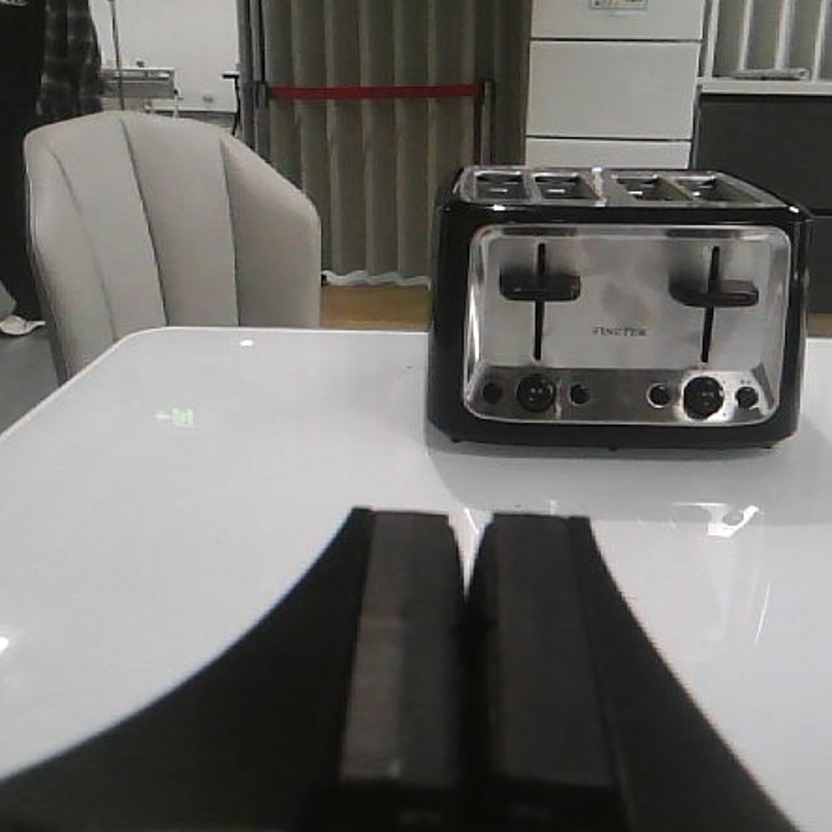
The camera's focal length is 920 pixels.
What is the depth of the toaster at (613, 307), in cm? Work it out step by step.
True span ≈ 24.8 cm
Edge pixels: (435, 302), (803, 313)
Span in pixels = √((803 - 435)² + (313 - 302)²) = 368 px
Distance from the camera = focal length × true span / span in pixels = 920 × 24.8 / 368 = 62.0 cm
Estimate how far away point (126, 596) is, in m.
0.479
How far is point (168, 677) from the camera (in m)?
0.418
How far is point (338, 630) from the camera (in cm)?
9.0
